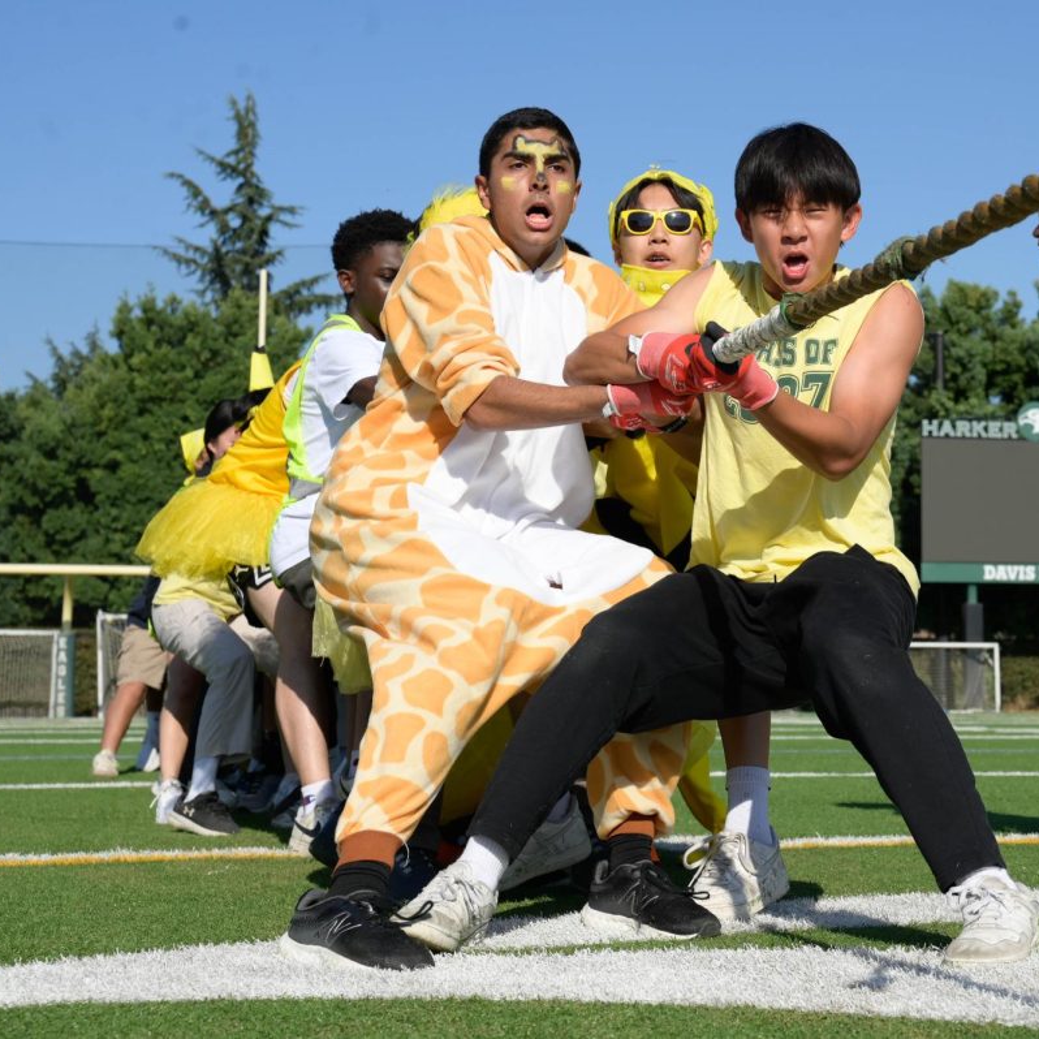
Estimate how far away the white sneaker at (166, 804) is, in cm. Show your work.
Opposite edges: (166, 780), (166, 824)
True size across the view ≈ 16.0 cm
Size in pixels = 824 - 780 = 44 px
Focal length ≈ 1680 px
Distance from the camera = focal length × true size / size in pixels = 1680 × 16.0 / 44 = 610.9 cm
